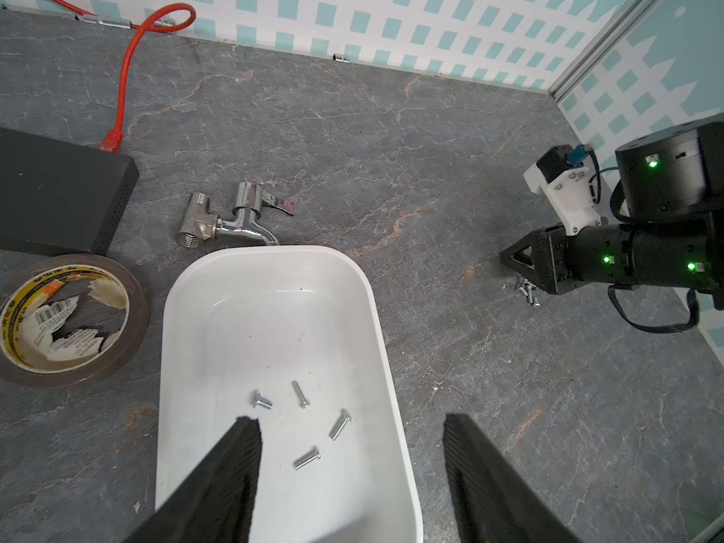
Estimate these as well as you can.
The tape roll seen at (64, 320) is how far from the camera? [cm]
22.8
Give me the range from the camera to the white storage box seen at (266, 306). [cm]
29.6
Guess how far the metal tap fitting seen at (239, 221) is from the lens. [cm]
30.3
